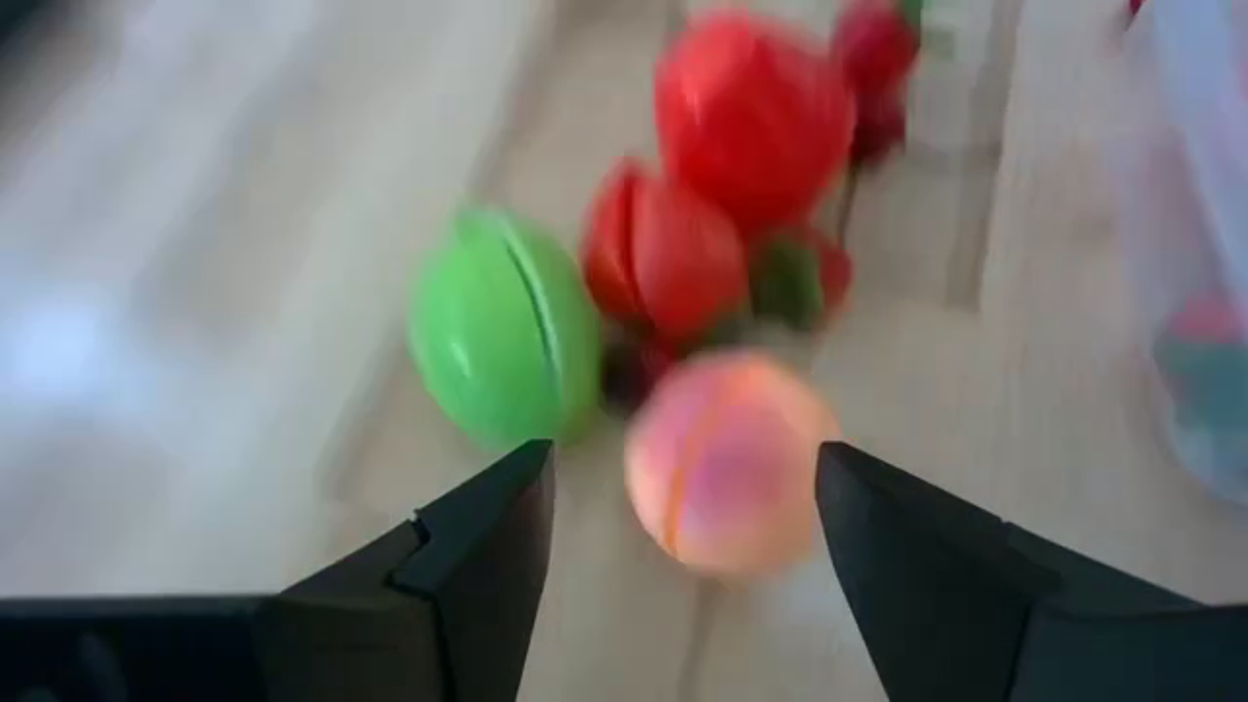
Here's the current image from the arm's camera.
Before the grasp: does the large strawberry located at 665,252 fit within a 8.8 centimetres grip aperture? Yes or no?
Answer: Yes
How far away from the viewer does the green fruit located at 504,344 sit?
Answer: The camera is separated from the green fruit located at 504,344 by 15.7 centimetres.
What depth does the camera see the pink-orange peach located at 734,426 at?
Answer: The distance from the camera to the pink-orange peach located at 734,426 is 14.3 centimetres.
